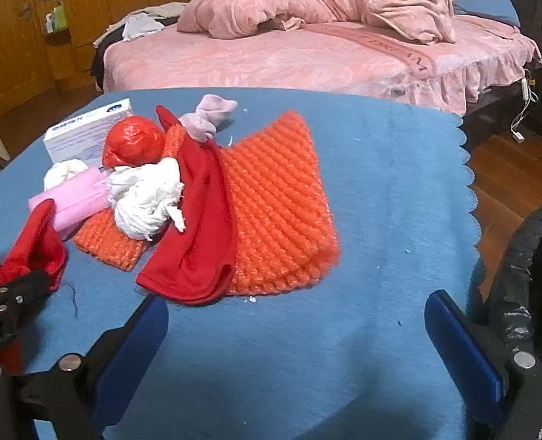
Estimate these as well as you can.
Point to a red cloth, then give the depth in mm. It may not be in the frame, in which case answer "none".
(202, 233), 196 millimetres
need distance pixel (507, 130) to pixel (406, 2)
[mm]
Just about 934 millimetres.
What distance is the pink bed @ (322, 56) from the camera at in mm? It may not be in the frame, in which case answer "none".
Depth: 695 millimetres.
Find out if the blue-covered table @ (348, 368) is farther than 100 millimetres from the camera
Write 1 for yes and 0 for no. It may not be in the frame, in which case answer "none".
1
